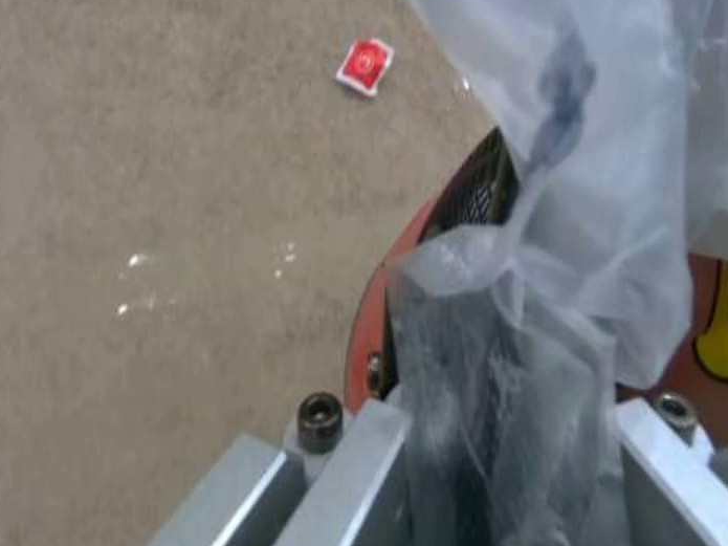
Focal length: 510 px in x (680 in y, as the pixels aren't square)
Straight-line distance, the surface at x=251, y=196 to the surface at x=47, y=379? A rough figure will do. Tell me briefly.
Looks like 20 centimeters.
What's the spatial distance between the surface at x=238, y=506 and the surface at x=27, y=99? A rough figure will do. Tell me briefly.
Just about 52 centimeters.
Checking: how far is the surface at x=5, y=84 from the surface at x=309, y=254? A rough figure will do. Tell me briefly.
The distance is about 29 centimeters.
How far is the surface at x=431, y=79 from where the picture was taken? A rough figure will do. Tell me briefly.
I'd estimate 57 centimeters.
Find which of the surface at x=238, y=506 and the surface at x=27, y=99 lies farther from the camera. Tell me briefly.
The surface at x=27, y=99 is further.
